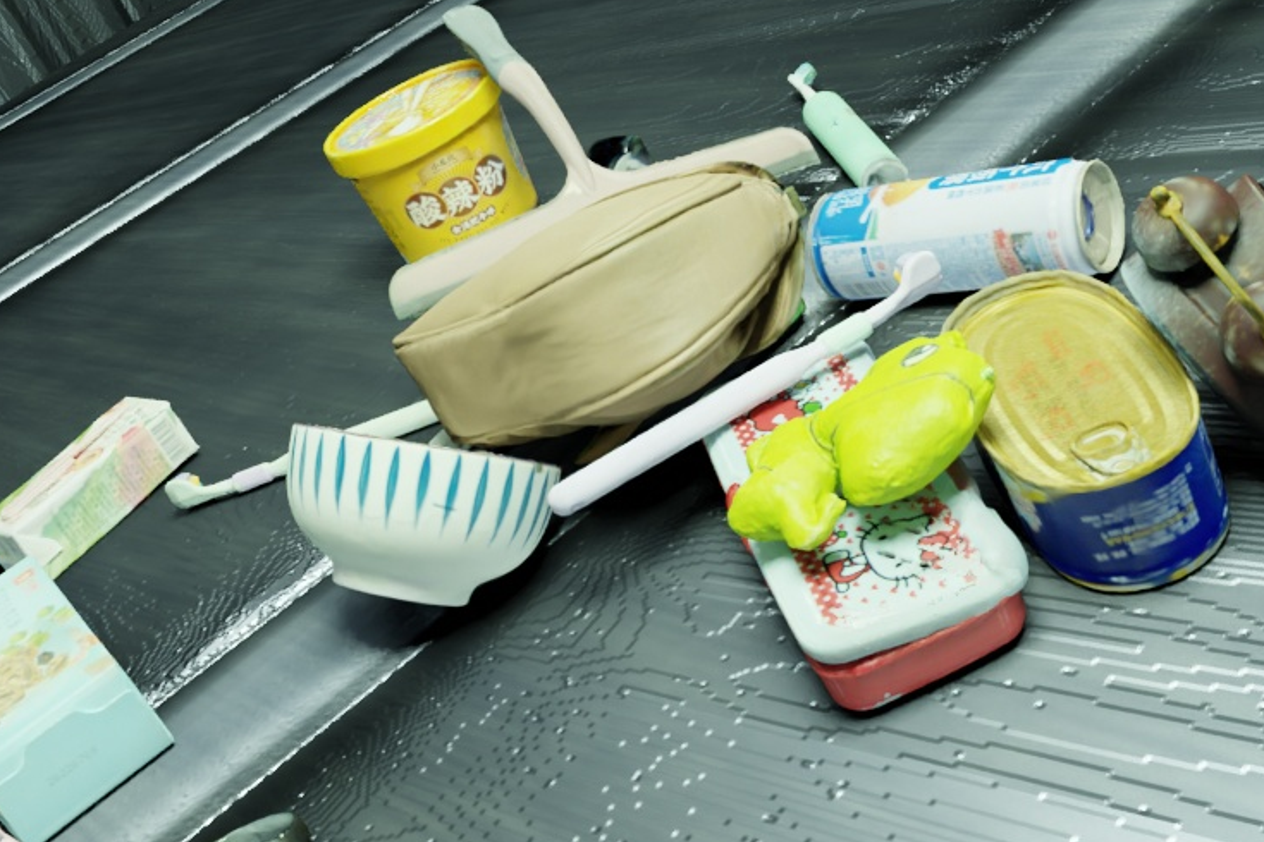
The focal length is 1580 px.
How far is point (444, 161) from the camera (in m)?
0.954
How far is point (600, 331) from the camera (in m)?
0.671
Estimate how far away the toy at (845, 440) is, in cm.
54.9
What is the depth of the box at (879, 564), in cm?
59.5
